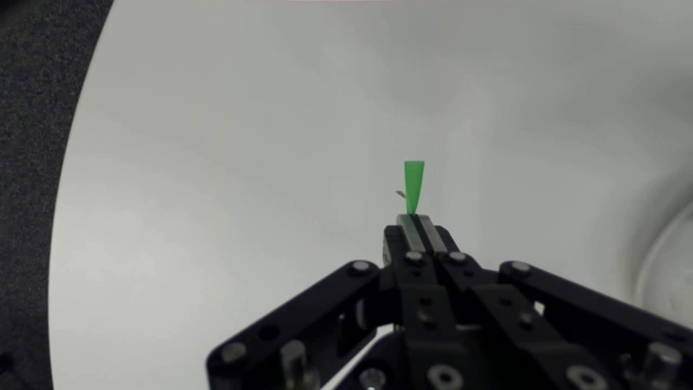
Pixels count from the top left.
The camera is separated from the spot at pixel (x=578, y=270) by 0.23 metres.
Measured from the camera, the spot at pixel (x=161, y=269) is 0.27 metres away.
Out of the spot at pixel (x=23, y=77) and the spot at pixel (x=306, y=255), closest to the camera is the spot at pixel (x=306, y=255).
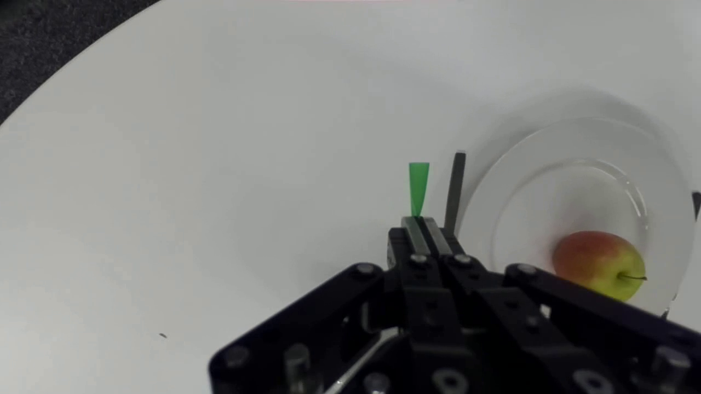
The camera is separated from the knife at (x=455, y=189) by 0.38 metres.
Measured from the camera, the spot at pixel (x=224, y=103) is 0.34 metres away.
Out of the spot at pixel (x=550, y=292) and the spot at pixel (x=500, y=67), closest to the camera is the spot at pixel (x=550, y=292).
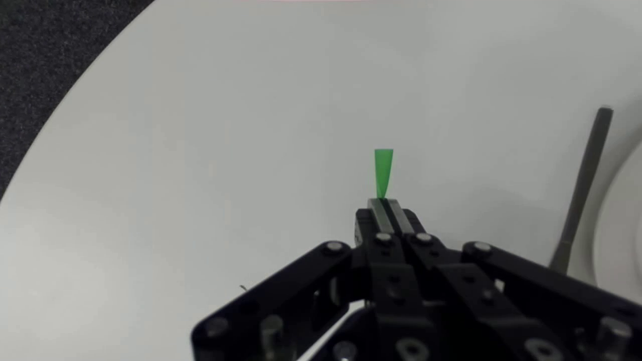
The camera is separated from the spot at pixel (x=146, y=174) by 0.30 metres.
Measured from the camera, the spot at pixel (x=36, y=124) is 1.04 metres away.
Out of the spot at pixel (x=41, y=95) and the spot at pixel (x=39, y=281), closest to the camera is the spot at pixel (x=39, y=281).
